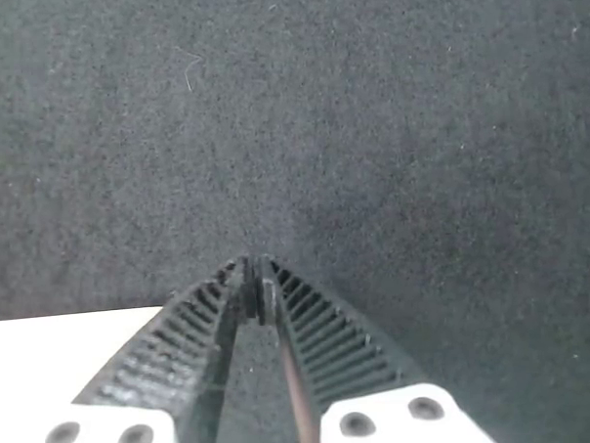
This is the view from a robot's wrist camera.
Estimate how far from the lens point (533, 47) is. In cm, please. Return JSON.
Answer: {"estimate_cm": 14.2}
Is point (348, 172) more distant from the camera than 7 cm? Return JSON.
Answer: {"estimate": true}
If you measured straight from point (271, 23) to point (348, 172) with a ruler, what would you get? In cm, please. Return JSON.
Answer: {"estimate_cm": 5.8}
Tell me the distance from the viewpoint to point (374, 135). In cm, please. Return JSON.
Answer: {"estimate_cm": 14.8}
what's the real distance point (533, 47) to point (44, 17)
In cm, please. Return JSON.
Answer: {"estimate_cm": 17.2}
